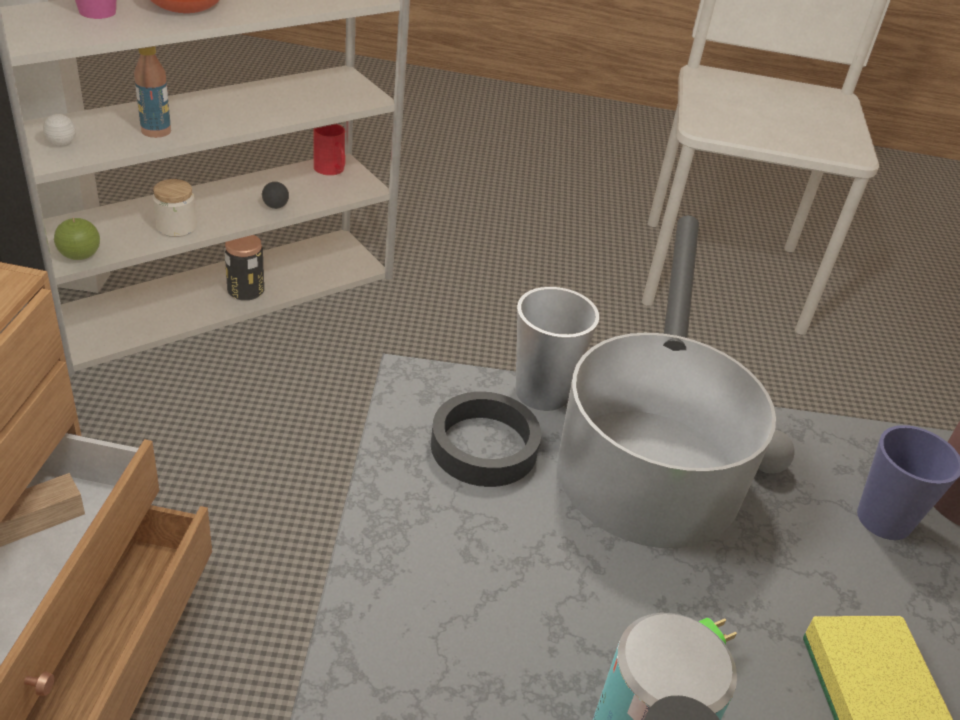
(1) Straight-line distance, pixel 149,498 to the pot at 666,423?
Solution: 3ft
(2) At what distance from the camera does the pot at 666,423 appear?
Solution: 3ft
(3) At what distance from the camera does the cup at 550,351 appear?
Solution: 3ft
